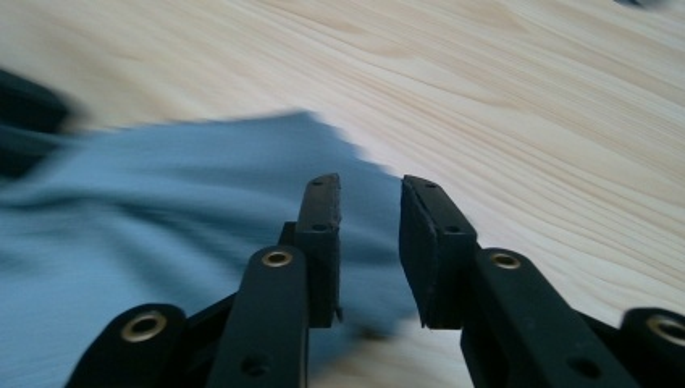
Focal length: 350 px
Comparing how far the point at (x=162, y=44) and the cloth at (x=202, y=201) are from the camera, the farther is the point at (x=162, y=44).
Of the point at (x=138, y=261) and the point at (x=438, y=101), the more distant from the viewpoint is the point at (x=438, y=101).
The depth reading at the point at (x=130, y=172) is 0.156 m.
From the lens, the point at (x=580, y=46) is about 0.207 m away.
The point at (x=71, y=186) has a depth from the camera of 0.143 m.
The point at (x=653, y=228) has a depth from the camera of 0.153 m.
